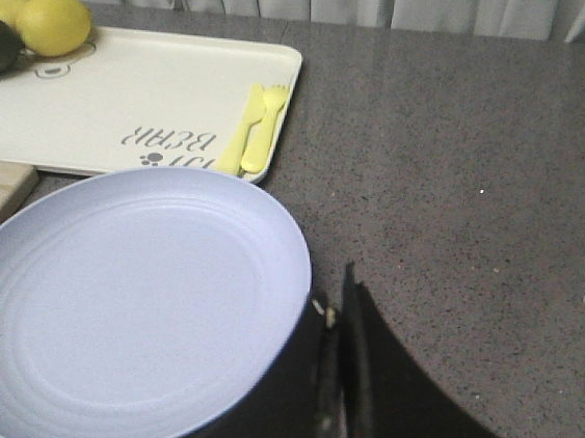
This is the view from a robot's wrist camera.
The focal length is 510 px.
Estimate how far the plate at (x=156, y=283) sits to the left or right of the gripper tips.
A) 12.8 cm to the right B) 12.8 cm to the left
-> B
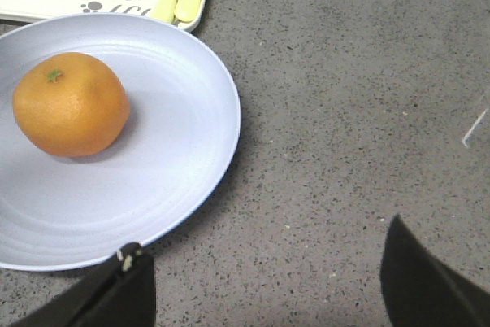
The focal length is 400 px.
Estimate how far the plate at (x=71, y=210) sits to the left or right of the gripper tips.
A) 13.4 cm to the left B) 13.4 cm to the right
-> A
